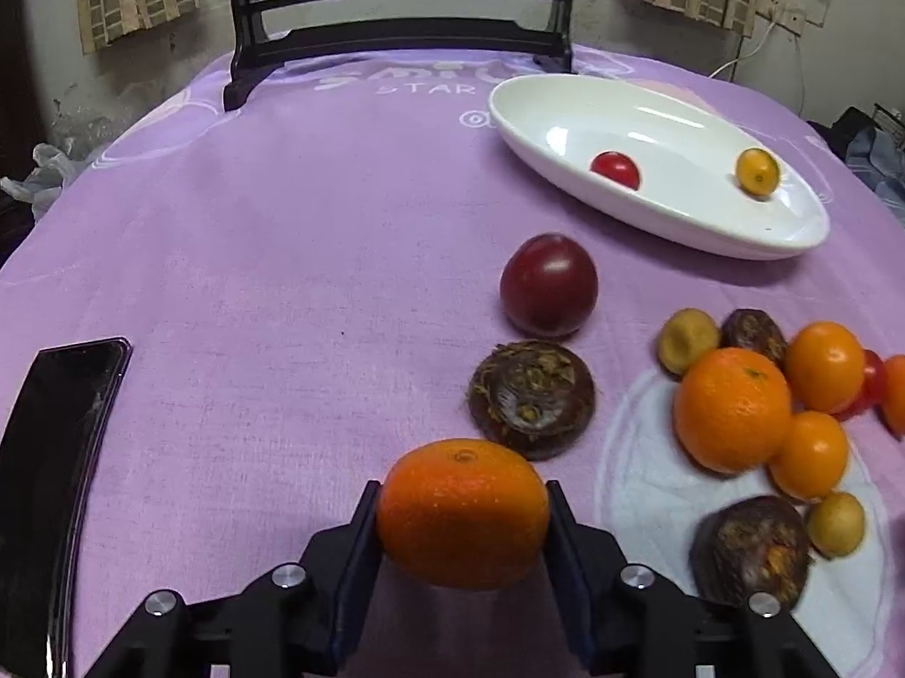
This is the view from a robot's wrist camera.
If the picture were mirrored top-to-bottom, would the chestnut then sit nearer the bottom edge than the mandarin @ (461, 512)?
(A) no (B) yes
Answer: B
After turning the picture upside down, would the dark plum end up nearer the bottom edge than the mandarin @ (461, 512)?
(A) no (B) yes
Answer: B
Treating the picture as a map oriented with south at the top, which is further south: the chestnut or the dark plum?
(A) the dark plum (B) the chestnut
Answer: A
